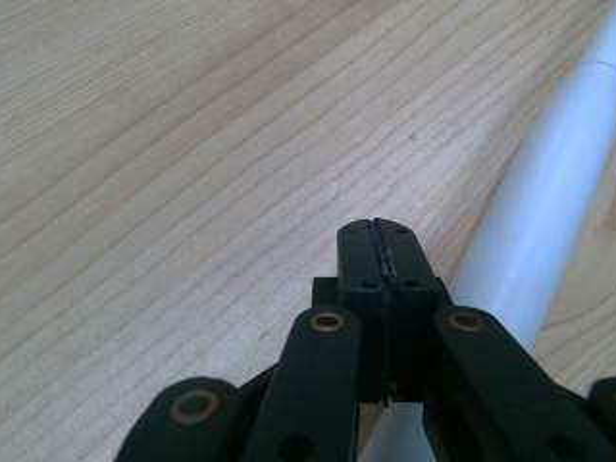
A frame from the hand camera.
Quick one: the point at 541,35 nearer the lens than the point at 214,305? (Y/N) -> N.
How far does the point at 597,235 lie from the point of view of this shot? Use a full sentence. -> From the lens, the point at 597,235 is about 5.0 inches away.
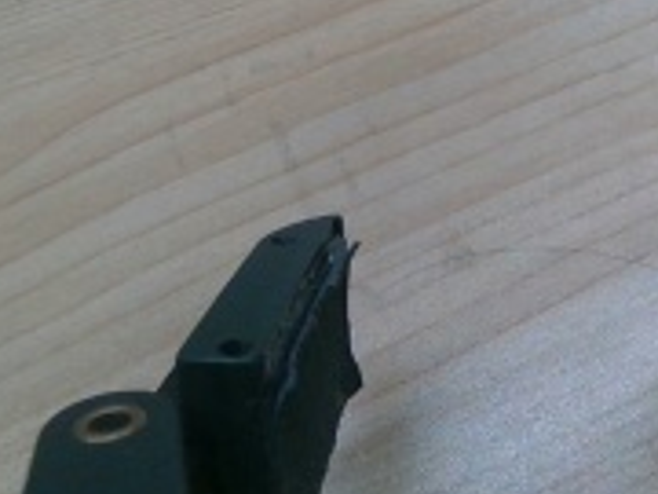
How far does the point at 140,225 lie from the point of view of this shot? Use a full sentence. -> From the lens, the point at 140,225 is about 5.9 inches away.
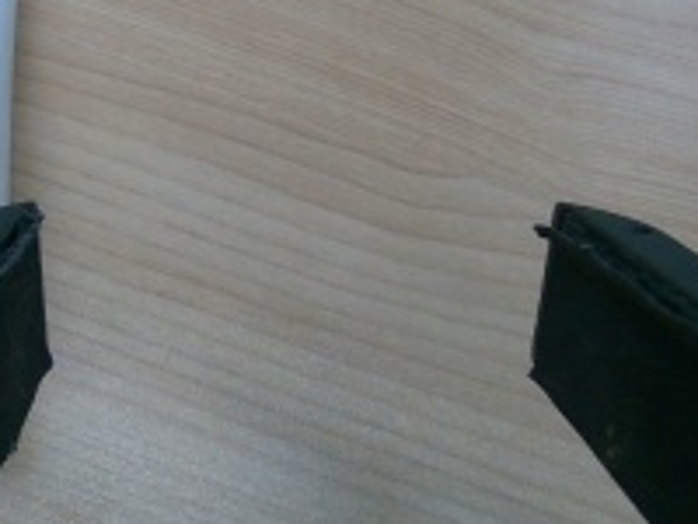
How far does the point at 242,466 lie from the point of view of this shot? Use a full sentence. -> From the lens, the point at 242,466 is about 5.5 inches away.
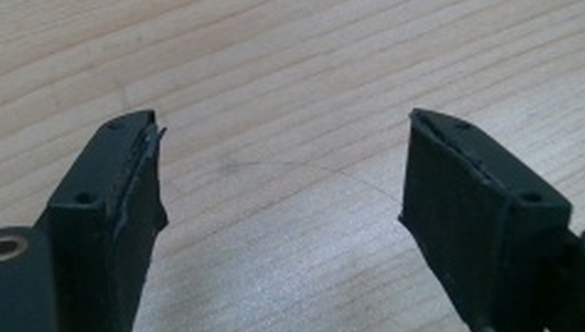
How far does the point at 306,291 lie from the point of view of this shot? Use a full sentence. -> From the lens, the point at 306,291 is about 5.2 inches away.
